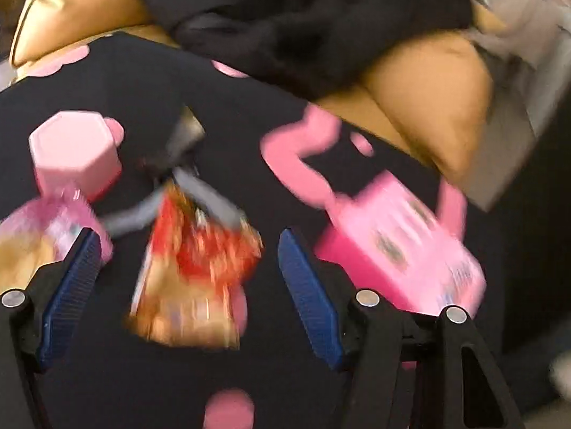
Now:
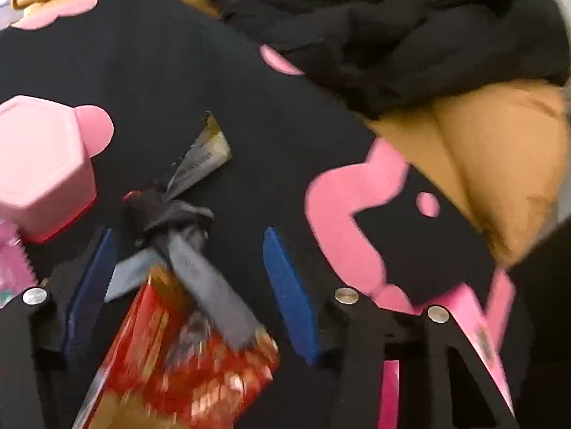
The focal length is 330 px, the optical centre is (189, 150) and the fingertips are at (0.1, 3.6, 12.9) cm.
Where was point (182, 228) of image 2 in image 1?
[182, 165]
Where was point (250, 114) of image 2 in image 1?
[213, 106]
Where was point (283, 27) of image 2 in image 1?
[227, 45]
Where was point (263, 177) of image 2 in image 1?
[229, 141]
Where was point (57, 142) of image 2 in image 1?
[94, 132]
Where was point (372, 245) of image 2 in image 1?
[317, 172]
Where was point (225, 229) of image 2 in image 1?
[209, 175]
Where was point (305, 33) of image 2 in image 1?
[245, 46]
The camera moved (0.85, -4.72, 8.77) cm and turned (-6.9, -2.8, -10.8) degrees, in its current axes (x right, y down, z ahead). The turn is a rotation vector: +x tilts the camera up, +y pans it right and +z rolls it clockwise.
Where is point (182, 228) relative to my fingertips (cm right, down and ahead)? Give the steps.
In image 1: (182, 165)
Lens distortion: small
Without the rotation = (182, 165) rotated by (6.9, 2.8, 10.8) degrees = (199, 125)
Parallax in y = 125 - 228 = -103 px
Pixels from centre = 125 - 150 = -25 px
Depth = (focal length * move down - pixels from centre * move ahead) / parallax = (330 * (-4.72) - (-25) * 8.77) / (-103) = (-1557.6 - (-219.25)) / (-103) = -1338.35 / (-103) = 13.0 cm
Right of the camera = (x - centre x) * depth / focal length = (182 - 189) * 13.0 / 330 = -0.3 cm
Down from the camera = (y - centre y) * depth / focal length = (228 - 150) * 13.0 / 330 = 3.1 cm
Offset = (right, down, depth) - fingertips = (-0.3, 3.1, 13.0) - (0.1, 3.6, 12.9) = (-0.4, -0.5, 0.1) cm
Between the fingers? yes
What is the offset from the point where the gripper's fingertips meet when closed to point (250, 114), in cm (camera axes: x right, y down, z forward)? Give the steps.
In image 1: (213, 106)
Lens distortion: small
Without the rotation = (213, 106) rotated by (6.9, 2.8, 10.8) degrees = (242, 72)
Parallax in y = 72 - 114 = -42 px
Pixels from centre = 72 - 150 = -78 px
Depth = (focal length * move down - pixels from centre * move ahead) / parallax = (330 * (-4.72) - (-78) * 8.77) / (-42) = (-1557.6 - (-684.06)) / (-42) = -873.54 / (-42) = 20.8 cm
Right of the camera = (x - centre x) * depth / focal length = (250 - 189) * 20.8 / 330 = 3.8 cm
Down from the camera = (y - centre y) * depth / focal length = (114 - 150) * 20.8 / 330 = -2.3 cm
Offset = (right, down, depth) - fingertips = (3.8, -2.3, 20.8) - (0.1, 3.6, 12.9) = (3.7, -5.9, 7.9) cm
Between the fingers? no
